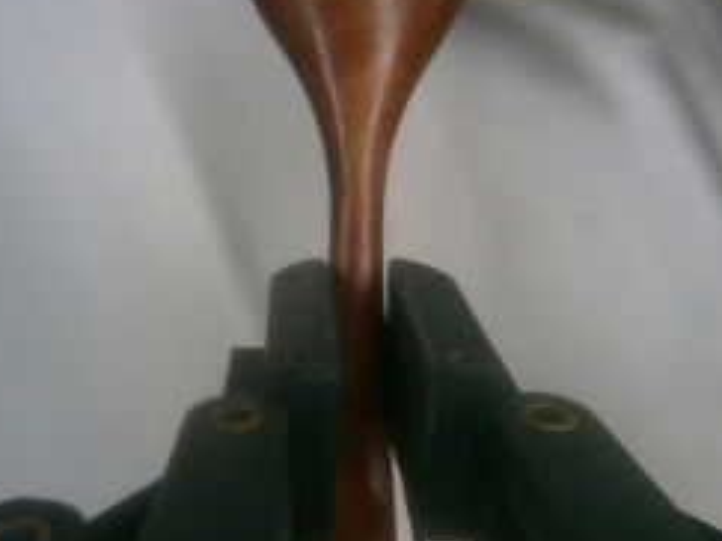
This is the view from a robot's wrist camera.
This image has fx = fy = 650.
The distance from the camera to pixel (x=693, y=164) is 7.5 in.
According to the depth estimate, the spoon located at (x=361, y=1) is 3.3 in from the camera.
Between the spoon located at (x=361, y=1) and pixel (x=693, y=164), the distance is 5.5 in.
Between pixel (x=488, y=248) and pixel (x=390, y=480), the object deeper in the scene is pixel (x=488, y=248).
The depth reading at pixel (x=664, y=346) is 7.2 in.
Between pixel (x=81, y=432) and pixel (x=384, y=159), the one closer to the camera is pixel (x=384, y=159).
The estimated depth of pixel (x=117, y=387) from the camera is 6.7 in.
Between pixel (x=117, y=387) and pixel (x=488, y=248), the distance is 4.3 in.
